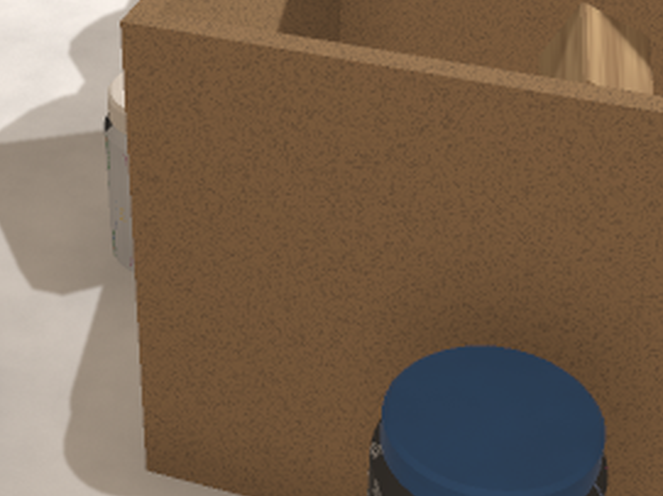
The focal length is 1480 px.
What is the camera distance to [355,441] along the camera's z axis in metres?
0.594

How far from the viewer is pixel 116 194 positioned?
2.375 ft

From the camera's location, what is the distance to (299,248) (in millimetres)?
546

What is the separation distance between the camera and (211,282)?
56.8 cm

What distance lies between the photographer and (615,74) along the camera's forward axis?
0.615m

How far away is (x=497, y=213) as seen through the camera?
1.677 ft
